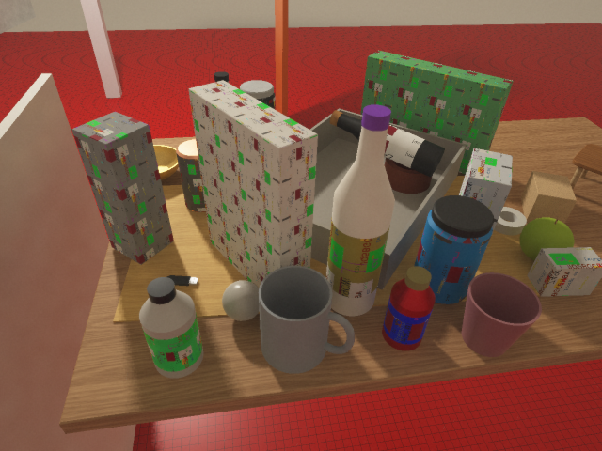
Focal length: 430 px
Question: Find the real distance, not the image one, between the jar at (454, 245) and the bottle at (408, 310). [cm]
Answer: Roughly 11.2 centimeters in a straight line.

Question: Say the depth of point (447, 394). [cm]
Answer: Around 143.3 centimeters.

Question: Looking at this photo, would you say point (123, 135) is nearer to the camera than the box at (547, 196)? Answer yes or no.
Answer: yes

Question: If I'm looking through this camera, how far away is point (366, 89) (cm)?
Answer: It's roughly 96.3 centimeters from the lens.

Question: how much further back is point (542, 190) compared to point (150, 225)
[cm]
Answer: Looks like 10.4 centimeters.

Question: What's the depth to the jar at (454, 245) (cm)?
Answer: It's 56.8 centimeters away.

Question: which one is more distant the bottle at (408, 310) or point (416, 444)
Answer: Point (416, 444) sits farther back.

